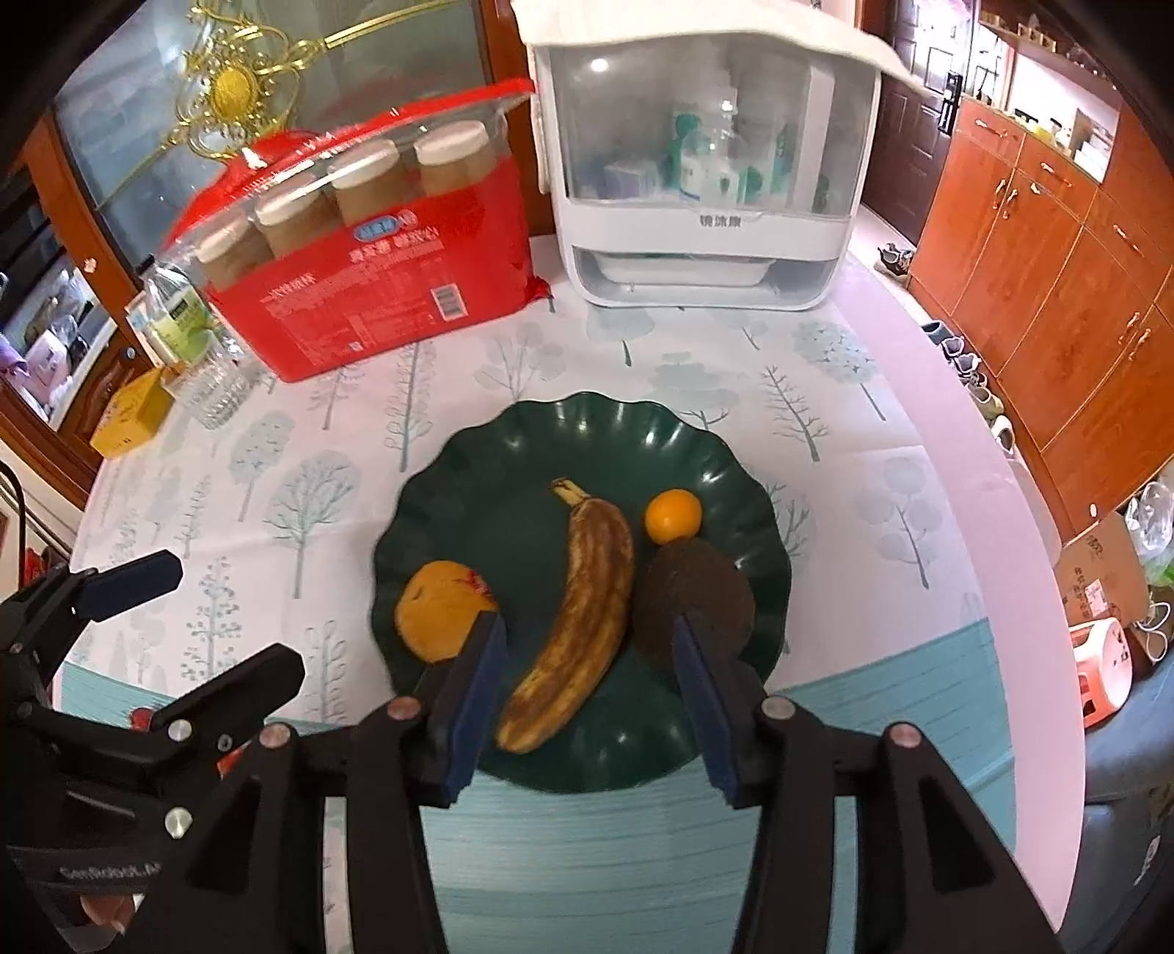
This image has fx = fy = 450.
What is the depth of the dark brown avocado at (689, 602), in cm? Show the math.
Actual size ~ 5.9 cm
Endpoints: (631, 617), (750, 588)
Apparent size = sqrt((750 - 631)**2 + (617 - 588)**2) = 122 px
Distance from the camera = focal length * actual size / apparent size = 450 * 5.9 / 122 = 21.8 cm
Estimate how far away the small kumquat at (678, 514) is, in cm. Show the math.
Actual size ~ 3.4 cm
Endpoints: (643, 523), (702, 509)
Apparent size = sqrt((702 - 643)**2 + (523 - 509)**2) = 61 px
Distance from the camera = focal length * actual size / apparent size = 450 * 3.4 / 61 = 25.1 cm
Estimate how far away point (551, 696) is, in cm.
19.8
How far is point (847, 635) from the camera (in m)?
0.232
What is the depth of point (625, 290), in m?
0.370
